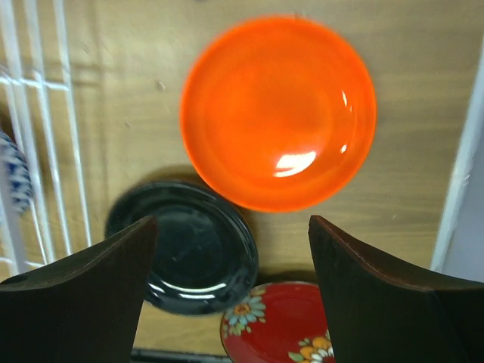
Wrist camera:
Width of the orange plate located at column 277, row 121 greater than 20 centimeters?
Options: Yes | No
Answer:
No
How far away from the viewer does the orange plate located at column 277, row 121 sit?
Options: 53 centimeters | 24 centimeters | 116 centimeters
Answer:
24 centimeters
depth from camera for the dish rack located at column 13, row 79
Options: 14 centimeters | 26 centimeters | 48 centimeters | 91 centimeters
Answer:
26 centimeters
